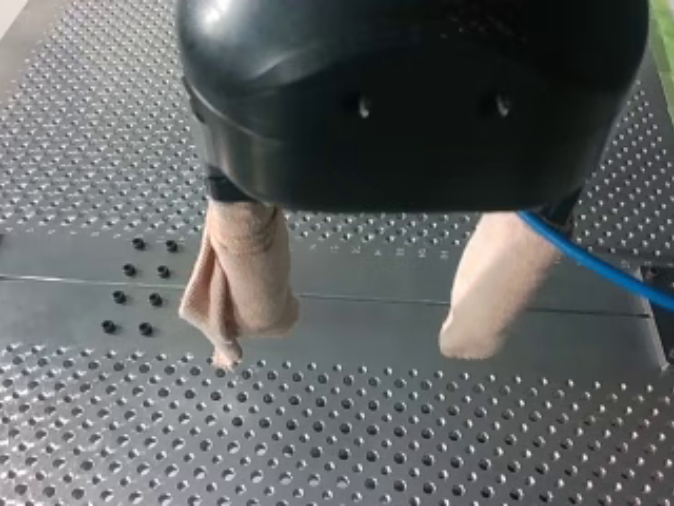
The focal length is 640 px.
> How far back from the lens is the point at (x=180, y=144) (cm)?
67.2 cm
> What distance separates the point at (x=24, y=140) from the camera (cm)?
67.4 cm
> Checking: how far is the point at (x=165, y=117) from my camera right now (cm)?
70.2 cm
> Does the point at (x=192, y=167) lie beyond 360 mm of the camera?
Yes
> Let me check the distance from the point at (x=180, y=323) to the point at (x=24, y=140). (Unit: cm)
30.3 cm
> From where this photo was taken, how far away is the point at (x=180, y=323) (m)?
0.525 m
